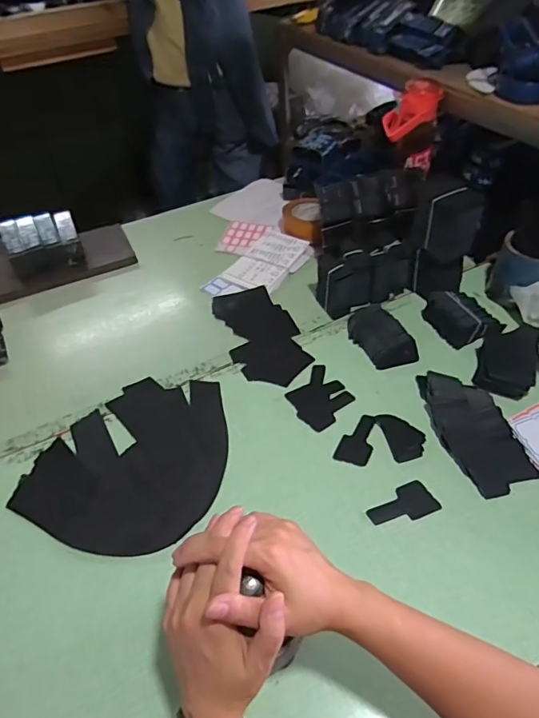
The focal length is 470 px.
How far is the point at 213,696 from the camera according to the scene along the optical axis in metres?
0.350

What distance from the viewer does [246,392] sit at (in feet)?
2.387

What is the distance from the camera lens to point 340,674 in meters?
0.475

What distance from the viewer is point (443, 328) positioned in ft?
2.534

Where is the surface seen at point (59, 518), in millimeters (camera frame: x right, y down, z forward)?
(-266, 203, 599)

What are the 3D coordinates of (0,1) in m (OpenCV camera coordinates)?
(-0.683, -0.907, 1.198)

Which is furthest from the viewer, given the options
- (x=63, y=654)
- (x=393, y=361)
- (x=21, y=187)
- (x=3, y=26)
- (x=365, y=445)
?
(x=21, y=187)

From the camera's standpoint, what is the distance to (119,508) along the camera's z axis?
611mm

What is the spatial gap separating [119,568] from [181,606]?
219 mm

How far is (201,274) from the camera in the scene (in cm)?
93.9

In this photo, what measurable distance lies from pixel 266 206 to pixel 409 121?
14.79 inches

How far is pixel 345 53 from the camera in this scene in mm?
1031

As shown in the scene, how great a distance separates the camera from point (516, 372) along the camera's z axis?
2.436ft

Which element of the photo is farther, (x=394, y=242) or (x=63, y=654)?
(x=394, y=242)

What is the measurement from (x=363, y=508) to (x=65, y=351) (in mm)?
556

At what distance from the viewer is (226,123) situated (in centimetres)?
132.9

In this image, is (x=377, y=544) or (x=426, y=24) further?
(x=426, y=24)

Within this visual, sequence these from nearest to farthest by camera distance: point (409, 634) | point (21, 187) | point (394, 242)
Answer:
point (409, 634) → point (394, 242) → point (21, 187)

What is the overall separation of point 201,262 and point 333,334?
0.332 metres

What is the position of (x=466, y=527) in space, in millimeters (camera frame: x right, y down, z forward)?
(237, 202, 567)

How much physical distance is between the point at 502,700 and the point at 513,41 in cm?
87.1

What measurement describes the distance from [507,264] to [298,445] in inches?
18.81
